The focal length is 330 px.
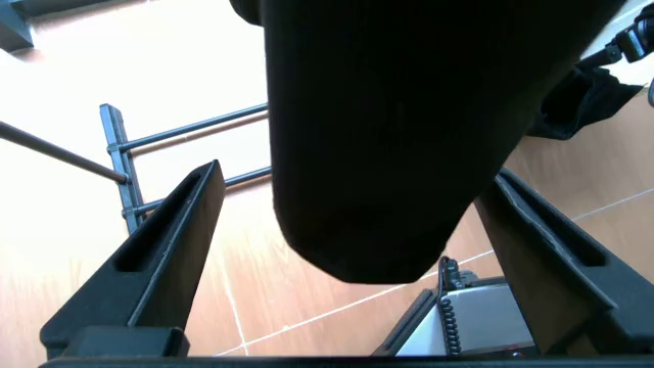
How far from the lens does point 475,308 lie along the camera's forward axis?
1.940ft

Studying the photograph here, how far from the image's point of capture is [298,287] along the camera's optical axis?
0.877 metres

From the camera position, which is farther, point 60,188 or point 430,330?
point 60,188

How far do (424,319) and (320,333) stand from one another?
34.8cm

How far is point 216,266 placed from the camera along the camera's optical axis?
0.878m

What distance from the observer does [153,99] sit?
92.7 cm

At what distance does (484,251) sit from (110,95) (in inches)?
44.21

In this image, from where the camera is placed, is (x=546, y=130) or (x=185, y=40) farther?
(x=185, y=40)

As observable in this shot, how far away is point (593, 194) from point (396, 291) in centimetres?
64.0

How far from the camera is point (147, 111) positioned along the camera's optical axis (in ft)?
3.017

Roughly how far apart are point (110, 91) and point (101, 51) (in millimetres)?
129

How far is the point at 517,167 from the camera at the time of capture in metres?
0.963

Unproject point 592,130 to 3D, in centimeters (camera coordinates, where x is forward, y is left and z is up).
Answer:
(99.7, -82.4, 16.1)

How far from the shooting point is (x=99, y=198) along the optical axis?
2.877 feet

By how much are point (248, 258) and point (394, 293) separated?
403 mm

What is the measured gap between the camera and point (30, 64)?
92.6cm

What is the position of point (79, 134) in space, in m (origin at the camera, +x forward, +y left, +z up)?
(0.893, 0.656, 0.132)

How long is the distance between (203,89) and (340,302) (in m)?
0.699

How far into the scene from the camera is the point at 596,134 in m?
0.993

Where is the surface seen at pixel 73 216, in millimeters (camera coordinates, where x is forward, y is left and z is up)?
(864, 652, -87)

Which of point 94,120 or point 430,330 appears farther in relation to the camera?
point 94,120
